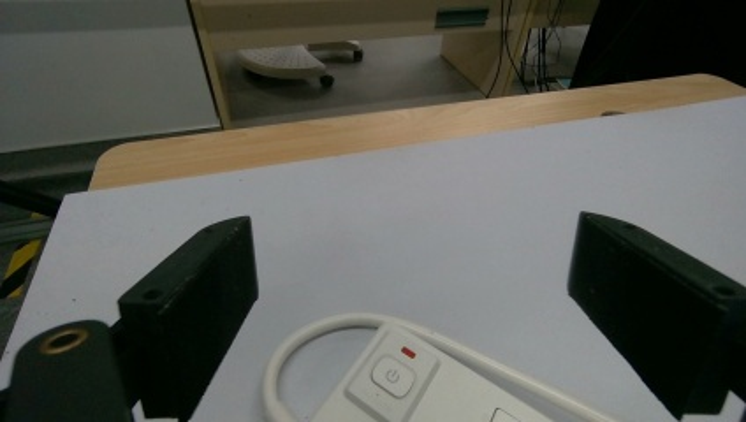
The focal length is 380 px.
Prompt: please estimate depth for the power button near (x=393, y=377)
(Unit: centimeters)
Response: 17 cm

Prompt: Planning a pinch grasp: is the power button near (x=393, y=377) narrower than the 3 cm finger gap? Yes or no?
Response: yes

